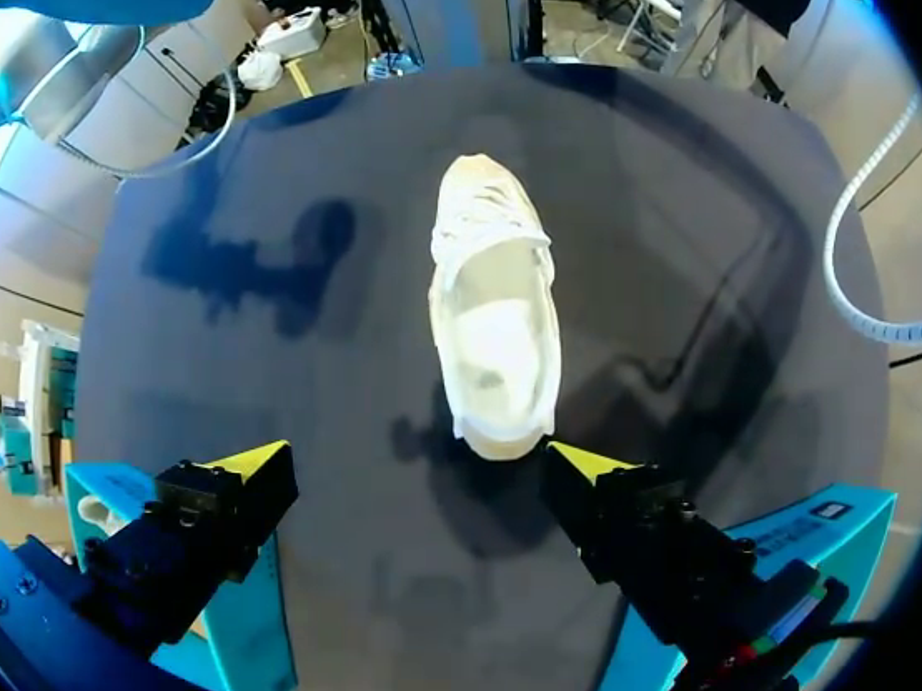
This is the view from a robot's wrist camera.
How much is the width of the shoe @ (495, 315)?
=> 8.8 centimetres
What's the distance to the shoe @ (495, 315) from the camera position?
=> 29.7 centimetres
